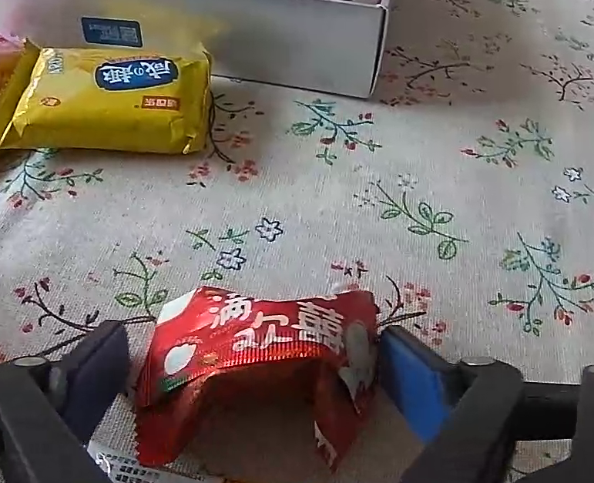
Given the spot at pixel <109, 85> and the red snack packet located at <256, 355>, return the one farther from the camera.

spot at pixel <109, 85>

Given the spot at pixel <515, 215> and the spot at pixel <244, 60>, return the one farther from the camera.

spot at pixel <244, 60>

Given the spot at pixel <408, 93> and the spot at pixel <3, 350>, return the one farther from the camera.

spot at pixel <408, 93>

Would you say the spot at pixel <144, 259> sits under 9.4 centimeters away from the camera?

No

Q: distance between the red snack packet located at <256, 355> and the spot at pixel <515, 215>, in cm? Number only.

13.9

Tell me the distance between the camera and the spot at pixel <391, 270>. Give it in cm. Number only.

19.0

Tell me how far it is between the spot at pixel <109, 85> and the spot at pixel <244, 60>. Give it in cm. Number only.

6.6

The spot at pixel <391, 270> and the spot at pixel <408, 93>: distance, in cm? Number only.

11.0

